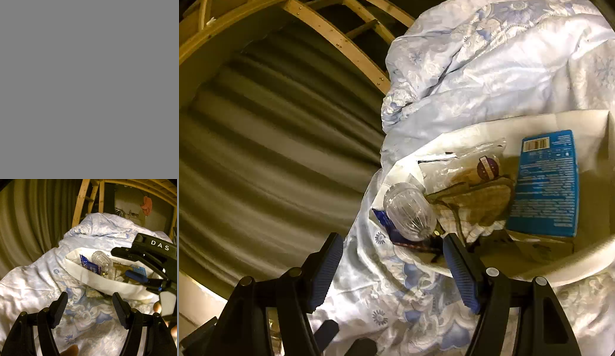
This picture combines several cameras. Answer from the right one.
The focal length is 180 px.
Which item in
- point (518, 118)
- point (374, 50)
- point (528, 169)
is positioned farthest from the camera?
point (374, 50)

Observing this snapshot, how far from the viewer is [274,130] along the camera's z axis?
956 mm

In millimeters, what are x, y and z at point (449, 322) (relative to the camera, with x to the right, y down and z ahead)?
(62, 164, 153)

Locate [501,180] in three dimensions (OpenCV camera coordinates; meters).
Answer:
(0.086, 0.001, 0.132)

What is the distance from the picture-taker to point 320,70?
129.2 centimetres

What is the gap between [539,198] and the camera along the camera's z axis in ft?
0.332

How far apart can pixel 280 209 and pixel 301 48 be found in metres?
1.435

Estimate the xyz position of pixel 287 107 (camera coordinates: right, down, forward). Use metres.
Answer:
(-0.768, -0.503, 1.041)

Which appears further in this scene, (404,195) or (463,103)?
(463,103)

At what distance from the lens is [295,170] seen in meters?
0.999

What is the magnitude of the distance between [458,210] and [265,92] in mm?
1413

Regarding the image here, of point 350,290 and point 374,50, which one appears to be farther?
point 374,50

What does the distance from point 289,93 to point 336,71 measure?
0.555 meters

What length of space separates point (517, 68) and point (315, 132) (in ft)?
3.987

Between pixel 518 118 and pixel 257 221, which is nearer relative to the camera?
pixel 518 118

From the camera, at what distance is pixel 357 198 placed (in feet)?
4.009

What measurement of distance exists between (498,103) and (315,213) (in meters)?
1.067

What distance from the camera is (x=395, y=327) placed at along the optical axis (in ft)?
0.650

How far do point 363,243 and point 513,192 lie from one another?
0.989 feet

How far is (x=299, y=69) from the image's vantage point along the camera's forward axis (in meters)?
1.148

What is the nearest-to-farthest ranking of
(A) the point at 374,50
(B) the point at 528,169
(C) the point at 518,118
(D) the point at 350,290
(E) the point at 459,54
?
(B) the point at 528,169 → (C) the point at 518,118 → (D) the point at 350,290 → (E) the point at 459,54 → (A) the point at 374,50

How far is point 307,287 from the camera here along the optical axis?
61 millimetres

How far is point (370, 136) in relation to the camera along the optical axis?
146.8 cm
